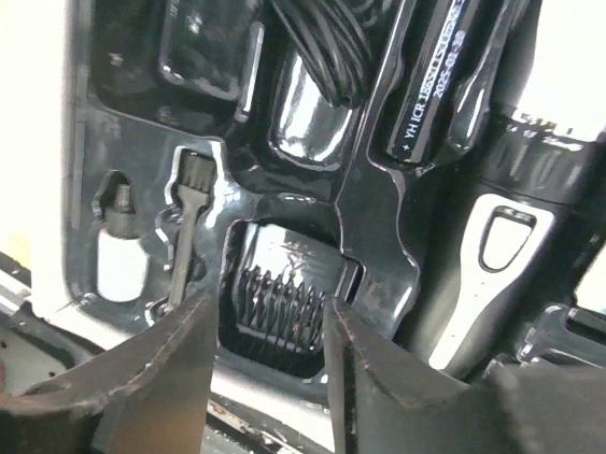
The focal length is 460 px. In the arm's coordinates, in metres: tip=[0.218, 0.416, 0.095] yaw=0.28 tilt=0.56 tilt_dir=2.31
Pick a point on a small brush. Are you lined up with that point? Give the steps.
Small brush: pixel (198, 167)
Going straight down, the gripper lands at: (295, 261)
Offset right in the picture ≈ -0.034 m
Offset up in the picture ≈ 0.037 m
Picture right, in the arm's axes = (cos(yaw), sin(yaw)) = (cos(0.28), sin(0.28)) = (0.961, 0.276)
Picture up, in the arm's axes = (-sin(yaw), cos(yaw)) = (-0.276, 0.961)
Move = offset right * picture right + offset up * picture up = -0.034 * (0.961, 0.276) + 0.037 * (-0.276, 0.961) = (-0.043, 0.026) m
New position = tip + move = (0.218, 0.416) + (-0.043, 0.026) = (0.175, 0.442) m
Length of the move = sqrt((-0.043)^2 + 0.026^2) = 0.050 m
Lined up (within 0.02 m)? 0.050 >= 0.02, so no
